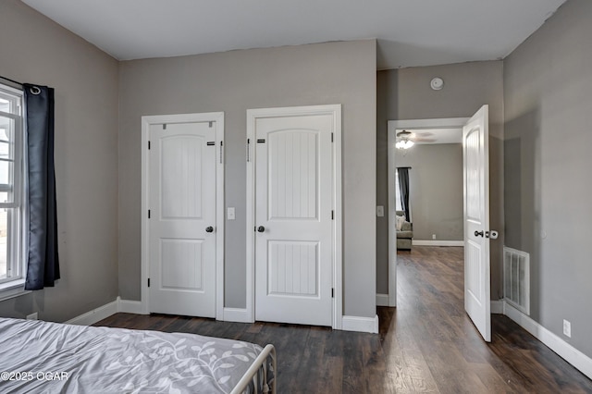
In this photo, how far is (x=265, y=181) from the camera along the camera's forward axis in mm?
3033

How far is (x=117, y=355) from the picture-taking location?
4.15 feet

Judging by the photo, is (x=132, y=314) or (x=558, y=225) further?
(x=132, y=314)

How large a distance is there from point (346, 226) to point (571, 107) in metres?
1.98

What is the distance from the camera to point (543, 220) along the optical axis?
8.62 feet

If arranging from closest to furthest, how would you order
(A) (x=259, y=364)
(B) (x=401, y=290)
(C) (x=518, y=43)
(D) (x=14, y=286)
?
(A) (x=259, y=364)
(D) (x=14, y=286)
(C) (x=518, y=43)
(B) (x=401, y=290)

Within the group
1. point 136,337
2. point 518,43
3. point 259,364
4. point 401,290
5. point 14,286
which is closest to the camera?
point 259,364

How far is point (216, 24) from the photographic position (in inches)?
104

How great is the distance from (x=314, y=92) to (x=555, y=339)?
298cm

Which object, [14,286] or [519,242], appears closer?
[14,286]

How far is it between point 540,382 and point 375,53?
9.53 ft

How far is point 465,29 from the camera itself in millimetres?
2717

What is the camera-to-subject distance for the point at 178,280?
3207 millimetres

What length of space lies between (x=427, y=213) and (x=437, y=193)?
59 centimetres

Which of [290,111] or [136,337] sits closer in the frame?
[136,337]

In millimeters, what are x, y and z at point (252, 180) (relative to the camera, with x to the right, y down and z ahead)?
(-439, -165, 3033)

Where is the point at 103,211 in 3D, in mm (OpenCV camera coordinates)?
(-2024, 150, 3121)

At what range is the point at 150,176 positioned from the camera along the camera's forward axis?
3256 millimetres

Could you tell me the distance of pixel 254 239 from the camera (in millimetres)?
3043

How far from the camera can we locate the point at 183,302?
10.5 ft

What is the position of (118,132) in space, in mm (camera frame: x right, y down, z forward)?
(-1986, -721, 3334)

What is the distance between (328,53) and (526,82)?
6.34 ft

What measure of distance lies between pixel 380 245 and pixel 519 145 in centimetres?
175
